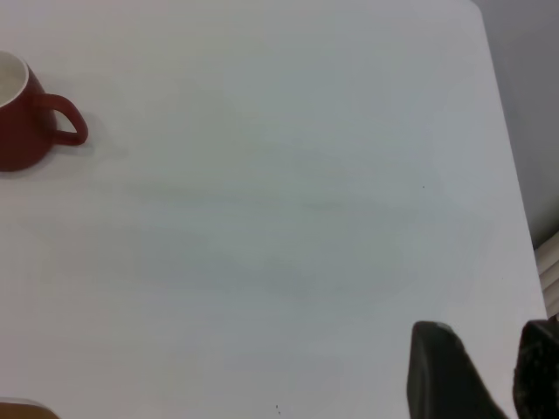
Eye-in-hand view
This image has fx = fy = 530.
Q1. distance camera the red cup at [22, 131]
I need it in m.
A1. 0.481m

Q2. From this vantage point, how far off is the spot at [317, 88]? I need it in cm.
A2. 62.5cm

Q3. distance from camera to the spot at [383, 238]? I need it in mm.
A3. 534mm

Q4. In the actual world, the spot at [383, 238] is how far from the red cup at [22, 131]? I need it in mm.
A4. 353mm

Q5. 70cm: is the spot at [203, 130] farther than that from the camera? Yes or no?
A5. no

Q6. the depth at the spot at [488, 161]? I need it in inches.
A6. 23.5in

